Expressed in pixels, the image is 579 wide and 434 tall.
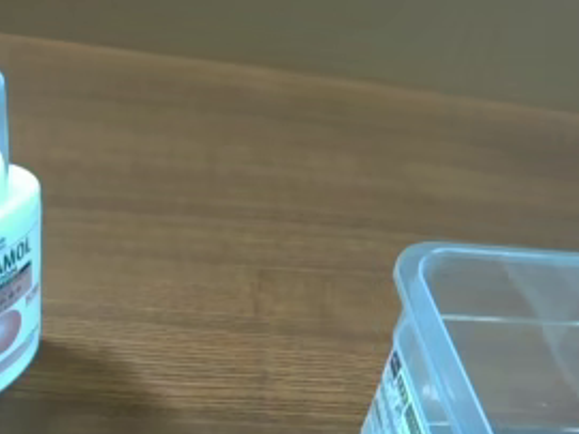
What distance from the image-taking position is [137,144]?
46.6 cm

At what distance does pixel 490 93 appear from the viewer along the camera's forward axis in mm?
647

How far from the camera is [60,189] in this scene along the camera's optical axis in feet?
1.336

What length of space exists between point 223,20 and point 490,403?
38.7cm

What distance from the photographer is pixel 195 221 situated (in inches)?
16.09

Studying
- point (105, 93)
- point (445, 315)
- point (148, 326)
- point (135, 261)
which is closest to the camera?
point (445, 315)

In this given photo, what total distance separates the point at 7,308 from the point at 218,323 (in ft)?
0.381

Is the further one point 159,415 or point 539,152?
point 539,152

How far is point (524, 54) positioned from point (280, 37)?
0.703 feet

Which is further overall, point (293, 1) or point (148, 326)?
point (293, 1)

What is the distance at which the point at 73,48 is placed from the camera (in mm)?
565

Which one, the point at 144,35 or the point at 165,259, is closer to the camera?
the point at 165,259

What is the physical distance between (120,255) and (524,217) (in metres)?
0.281

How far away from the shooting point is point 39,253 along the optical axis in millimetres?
265

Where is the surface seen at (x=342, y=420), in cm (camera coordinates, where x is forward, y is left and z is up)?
(31.0, -2.4, -9.1)

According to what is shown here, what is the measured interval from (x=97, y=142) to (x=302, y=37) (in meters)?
0.219

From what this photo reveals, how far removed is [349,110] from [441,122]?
0.079m

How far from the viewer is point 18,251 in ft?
0.807

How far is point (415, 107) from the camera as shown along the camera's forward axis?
60.3 cm

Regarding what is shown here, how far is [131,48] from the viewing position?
1.916ft

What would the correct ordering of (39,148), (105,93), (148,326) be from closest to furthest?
(148,326) → (39,148) → (105,93)

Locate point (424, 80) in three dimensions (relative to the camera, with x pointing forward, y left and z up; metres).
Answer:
(0.632, -0.117, 0.120)

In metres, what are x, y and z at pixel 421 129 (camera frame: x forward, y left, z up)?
(0.571, -0.105, 0.069)
